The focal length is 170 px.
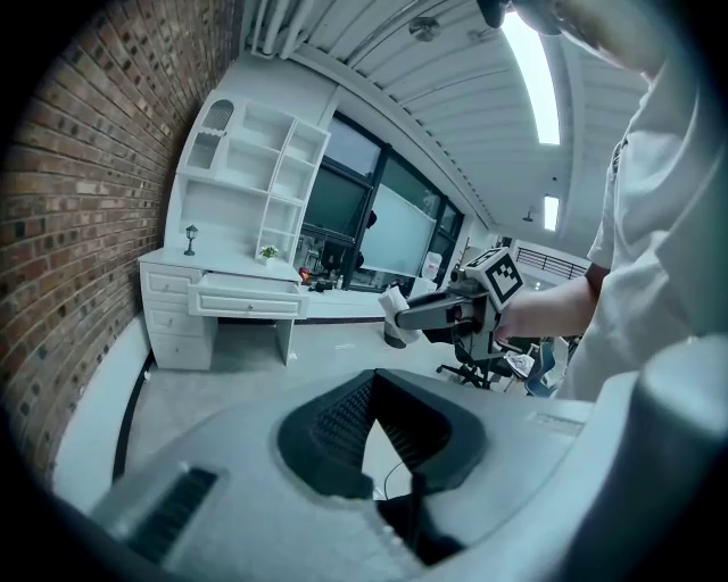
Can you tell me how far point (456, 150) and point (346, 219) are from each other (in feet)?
6.517

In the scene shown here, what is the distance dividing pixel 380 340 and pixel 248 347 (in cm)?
152.0

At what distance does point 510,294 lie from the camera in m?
0.194

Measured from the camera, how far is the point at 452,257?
3.783 m

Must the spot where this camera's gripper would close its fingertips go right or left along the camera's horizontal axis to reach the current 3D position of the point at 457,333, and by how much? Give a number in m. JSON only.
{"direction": "right", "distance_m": 0.129}

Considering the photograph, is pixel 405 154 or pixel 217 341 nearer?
pixel 217 341

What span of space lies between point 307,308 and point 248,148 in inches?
52.25

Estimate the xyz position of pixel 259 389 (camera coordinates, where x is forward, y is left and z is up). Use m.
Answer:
(0.987, 0.750, -0.707)

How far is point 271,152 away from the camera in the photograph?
39.56 inches

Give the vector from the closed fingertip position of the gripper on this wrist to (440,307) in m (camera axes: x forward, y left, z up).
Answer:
(0.104, -0.089, 0.029)

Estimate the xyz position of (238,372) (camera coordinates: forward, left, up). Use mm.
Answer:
(1034, 964, -627)

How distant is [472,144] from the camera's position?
67.19 inches

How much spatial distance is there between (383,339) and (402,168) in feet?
8.489

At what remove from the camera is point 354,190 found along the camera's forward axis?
2067 mm

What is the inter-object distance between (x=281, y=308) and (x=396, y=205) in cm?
238.4

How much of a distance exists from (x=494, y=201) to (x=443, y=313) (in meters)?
4.164

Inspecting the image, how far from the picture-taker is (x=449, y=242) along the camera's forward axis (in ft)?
12.001

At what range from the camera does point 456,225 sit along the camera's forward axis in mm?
3654

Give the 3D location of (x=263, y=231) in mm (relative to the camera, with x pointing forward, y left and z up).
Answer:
(1396, 953, 531)

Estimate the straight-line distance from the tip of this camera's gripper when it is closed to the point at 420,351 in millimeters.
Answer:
2306

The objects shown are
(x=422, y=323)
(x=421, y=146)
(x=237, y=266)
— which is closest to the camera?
(x=422, y=323)

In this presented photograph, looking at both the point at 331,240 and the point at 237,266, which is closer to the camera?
the point at 237,266

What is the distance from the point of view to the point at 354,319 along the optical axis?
2.421 meters

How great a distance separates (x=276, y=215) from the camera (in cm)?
141.7

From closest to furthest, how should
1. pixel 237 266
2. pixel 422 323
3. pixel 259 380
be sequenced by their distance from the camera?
1. pixel 422 323
2. pixel 237 266
3. pixel 259 380

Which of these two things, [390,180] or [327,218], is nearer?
[327,218]

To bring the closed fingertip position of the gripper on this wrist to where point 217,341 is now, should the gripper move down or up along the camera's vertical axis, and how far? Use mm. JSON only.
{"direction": "down", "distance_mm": 415}
